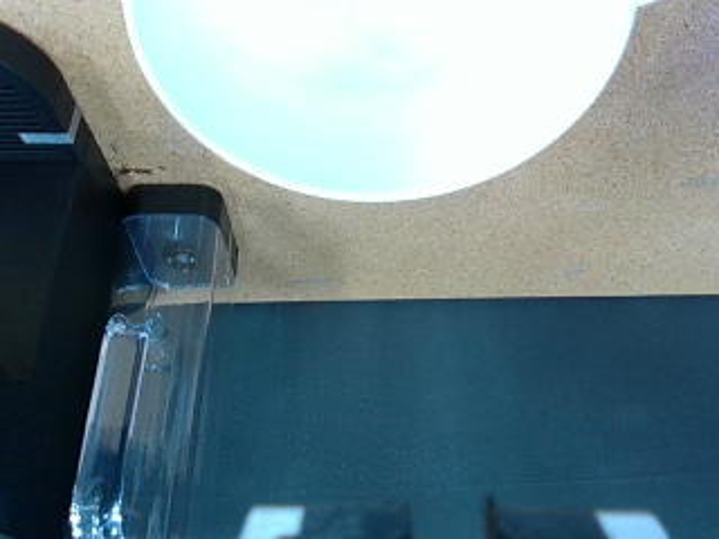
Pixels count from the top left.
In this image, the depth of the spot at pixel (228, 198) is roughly 57 cm.
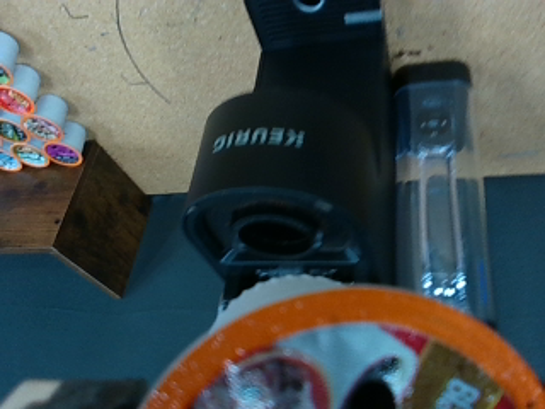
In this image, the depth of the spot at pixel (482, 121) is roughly 60 cm.
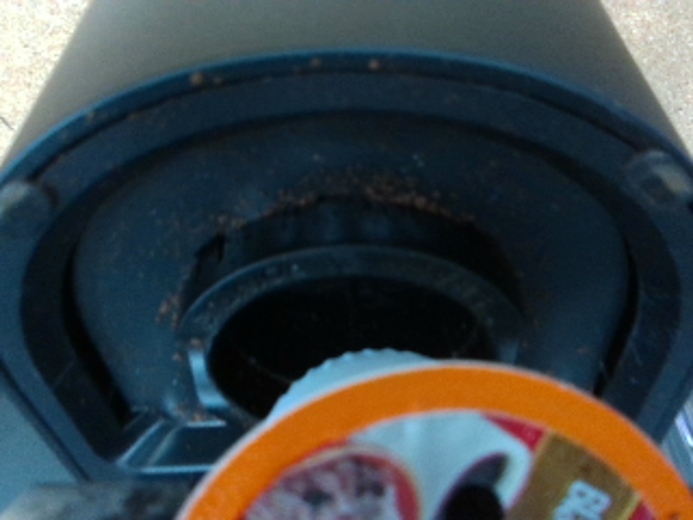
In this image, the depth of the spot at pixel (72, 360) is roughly 11 cm.
